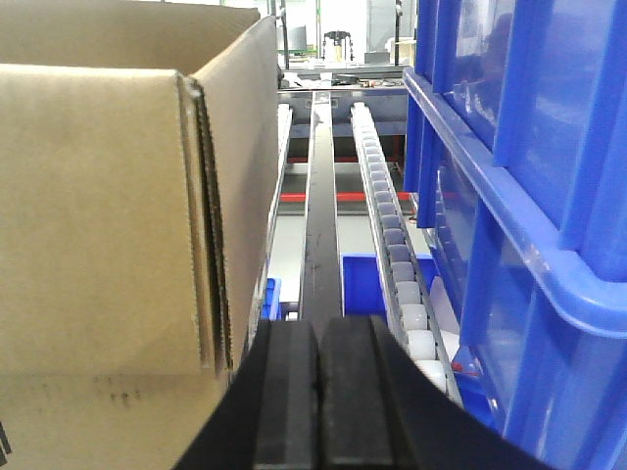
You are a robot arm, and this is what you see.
How far off is the spot at x=493, y=343 from the box @ x=108, y=215? Round it. approximately 27 centimeters
Of the box @ x=108, y=215 and the spot at x=464, y=358, is the latter farther from the camera? yes
Which is the far one, the spot at x=493, y=343 or the spot at x=579, y=166? the spot at x=493, y=343
closer to camera: the spot at x=613, y=335 or the spot at x=418, y=179? the spot at x=613, y=335
What's the camera depth reading for the spot at x=587, y=399? Round it. approximately 23 centimeters
